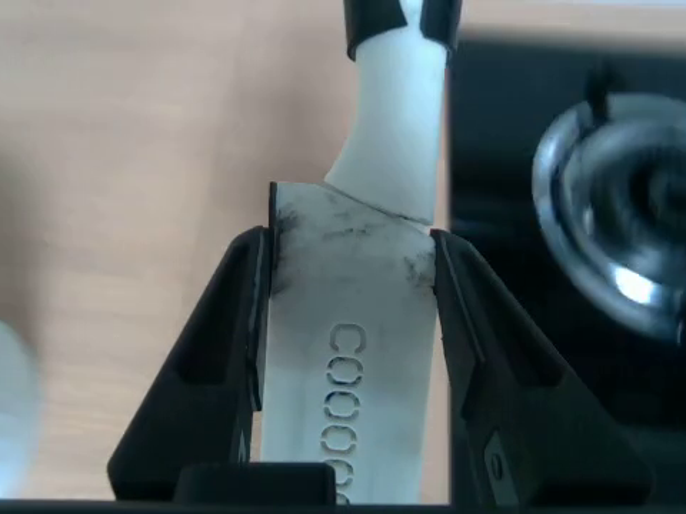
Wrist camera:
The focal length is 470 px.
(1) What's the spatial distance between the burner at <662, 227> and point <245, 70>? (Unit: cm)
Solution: Approx. 40.7 cm.
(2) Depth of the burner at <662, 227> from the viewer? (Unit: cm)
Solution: Approx. 40.6 cm.
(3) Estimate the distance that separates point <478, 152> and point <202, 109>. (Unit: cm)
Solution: Approx. 26.5 cm.
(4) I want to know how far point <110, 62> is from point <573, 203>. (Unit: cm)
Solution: Approx. 46.9 cm.
